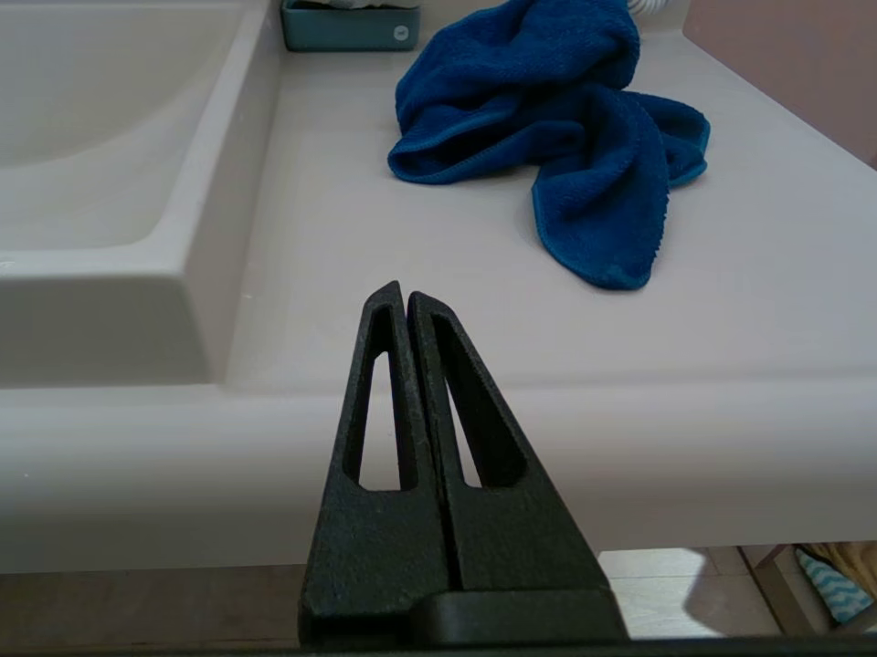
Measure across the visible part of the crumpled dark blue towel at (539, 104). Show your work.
Actual span: about 17.6 cm
Opposite edges: (428, 43), (685, 184)
Span in pixels = sqrt((685 - 428)^2 + (184 - 43)^2) = 293 px
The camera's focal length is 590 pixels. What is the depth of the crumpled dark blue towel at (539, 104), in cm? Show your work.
Depth = focal length * actual span / span in pixels = 590 * 17.6 / 293 = 35.4 cm
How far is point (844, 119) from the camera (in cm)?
67.9
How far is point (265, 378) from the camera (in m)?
0.239
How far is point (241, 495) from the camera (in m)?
0.211
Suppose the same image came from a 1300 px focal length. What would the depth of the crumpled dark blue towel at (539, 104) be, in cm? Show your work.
Depth = focal length * actual span / span in pixels = 1300 * 17.6 / 293 = 78.1 cm
